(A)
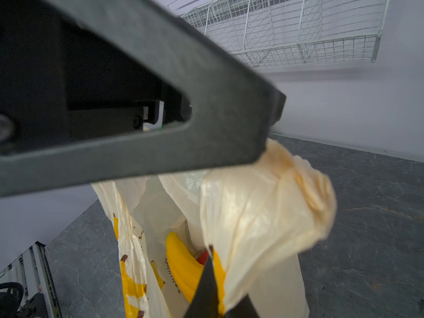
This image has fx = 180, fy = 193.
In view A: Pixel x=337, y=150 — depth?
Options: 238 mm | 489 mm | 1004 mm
489 mm

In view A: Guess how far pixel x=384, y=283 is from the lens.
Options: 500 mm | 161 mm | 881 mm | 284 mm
284 mm

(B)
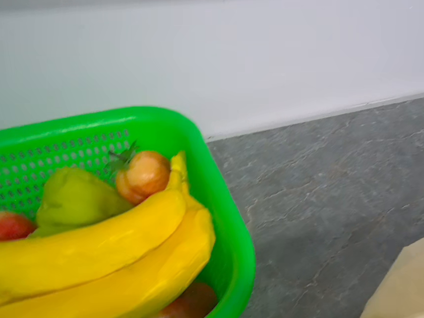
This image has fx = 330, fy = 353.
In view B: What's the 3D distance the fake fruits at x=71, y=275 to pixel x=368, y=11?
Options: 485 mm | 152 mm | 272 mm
485 mm

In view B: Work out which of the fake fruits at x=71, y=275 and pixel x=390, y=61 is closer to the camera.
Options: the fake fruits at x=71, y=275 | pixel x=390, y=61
the fake fruits at x=71, y=275

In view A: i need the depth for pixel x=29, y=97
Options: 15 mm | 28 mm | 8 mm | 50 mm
50 mm

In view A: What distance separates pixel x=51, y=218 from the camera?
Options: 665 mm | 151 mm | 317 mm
665 mm

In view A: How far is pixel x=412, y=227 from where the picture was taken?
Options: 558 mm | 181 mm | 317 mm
317 mm

